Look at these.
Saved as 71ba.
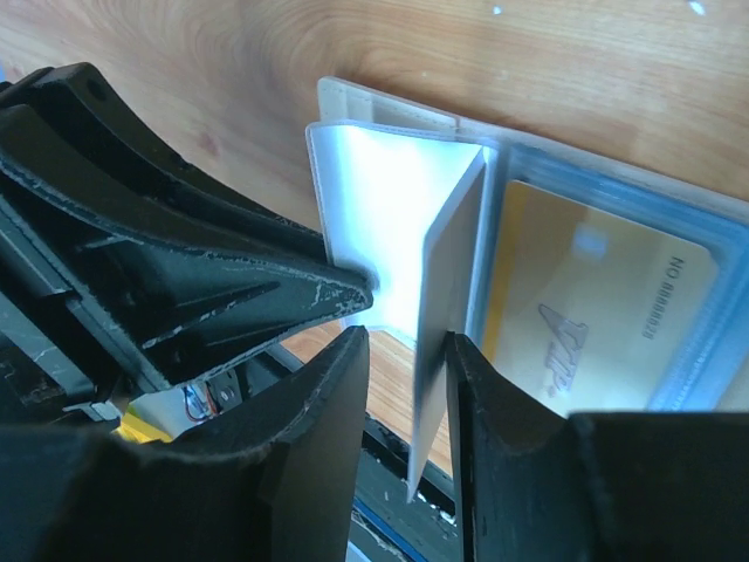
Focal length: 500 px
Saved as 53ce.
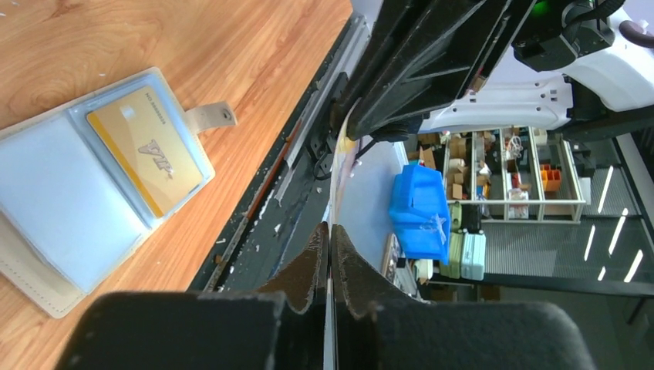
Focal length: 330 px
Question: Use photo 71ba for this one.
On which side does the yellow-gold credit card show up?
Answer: right

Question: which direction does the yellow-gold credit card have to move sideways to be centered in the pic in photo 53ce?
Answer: right

